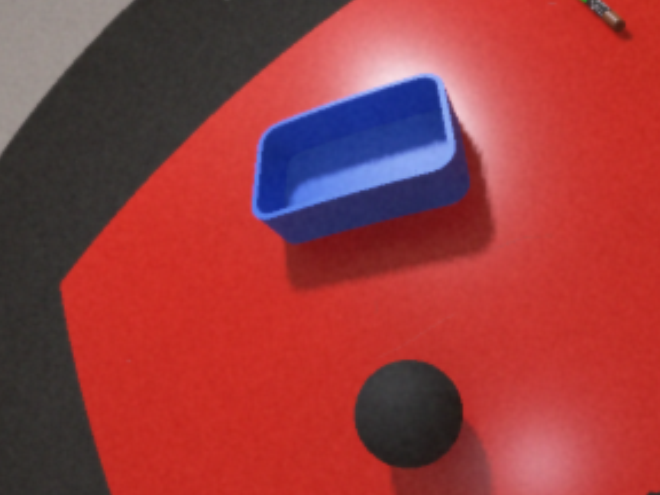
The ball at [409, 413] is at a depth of 17 centimetres.
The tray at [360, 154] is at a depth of 29 centimetres.
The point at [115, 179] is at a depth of 228 centimetres.
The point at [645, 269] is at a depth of 19 centimetres.
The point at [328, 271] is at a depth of 27 centimetres.
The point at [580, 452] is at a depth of 17 centimetres.
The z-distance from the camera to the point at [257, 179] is 28 centimetres.
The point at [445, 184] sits 24 centimetres from the camera.
